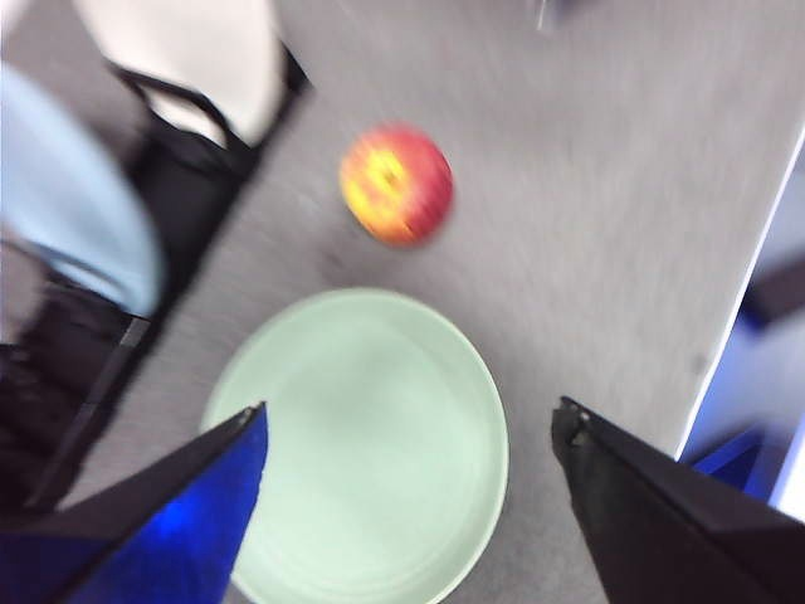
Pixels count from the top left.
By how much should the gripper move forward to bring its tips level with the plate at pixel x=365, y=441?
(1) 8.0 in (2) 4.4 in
1
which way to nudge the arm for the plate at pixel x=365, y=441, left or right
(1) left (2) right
1
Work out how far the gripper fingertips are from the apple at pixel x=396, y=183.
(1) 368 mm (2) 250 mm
2
